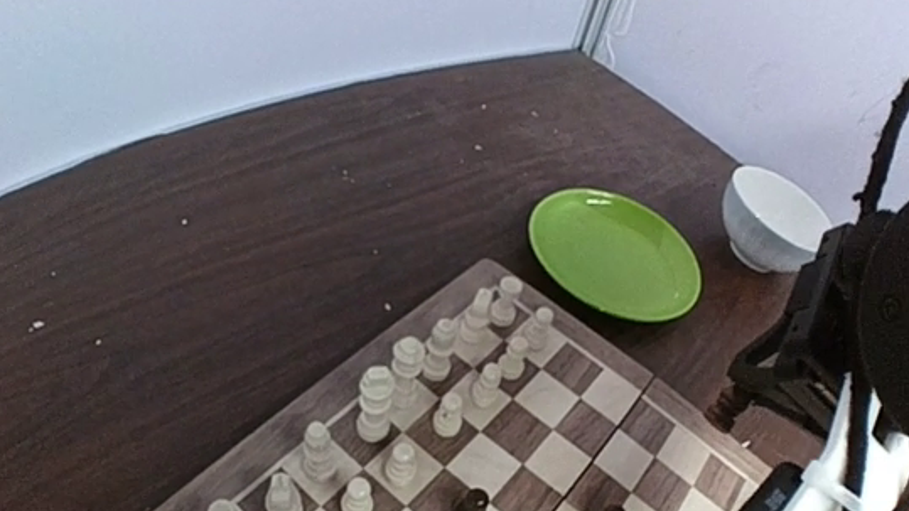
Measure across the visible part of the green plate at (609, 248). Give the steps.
Actual span: about 15.0 cm
Opposite edges: (534, 214), (698, 296)
Apparent span = sqrt((698 - 534)^2 + (296 - 214)^2) = 183 px
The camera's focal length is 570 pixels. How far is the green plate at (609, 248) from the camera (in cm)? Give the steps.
Depth = focal length * actual span / apparent span = 570 * 15.0 / 183 = 46.7 cm
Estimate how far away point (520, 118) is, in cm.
58.6
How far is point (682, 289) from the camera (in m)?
0.445
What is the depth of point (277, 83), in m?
0.536
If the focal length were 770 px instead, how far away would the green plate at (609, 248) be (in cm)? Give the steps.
Depth = focal length * actual span / apparent span = 770 * 15.0 / 183 = 63.1 cm
